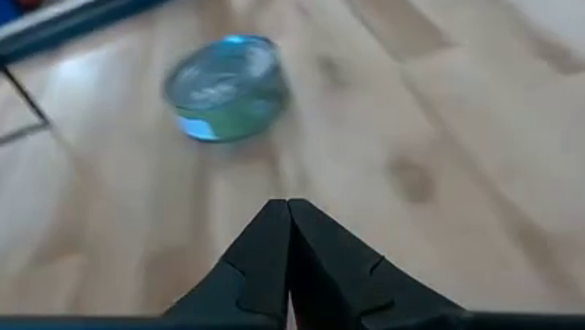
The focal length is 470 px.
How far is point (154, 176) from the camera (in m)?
0.320
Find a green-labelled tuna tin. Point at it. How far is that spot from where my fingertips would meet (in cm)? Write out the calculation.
Where the fingertips would meet: at (291, 223), depth ≈ 11.0 cm
Green-labelled tuna tin: at (224, 85), depth ≈ 31.6 cm
Ahead = object depth − fingertip depth = 31.6 − 11.0 = 20.6 cm
Right of the fingertips ≈ -2.6 cm
Down from the fingertips ≈ -5.7 cm
Total distance = √(ahead² + right² + down²) = √(20.6² + (-2.6)² + (-5.7)²) = 21.5 cm
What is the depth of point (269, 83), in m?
0.310
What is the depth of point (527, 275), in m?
0.183
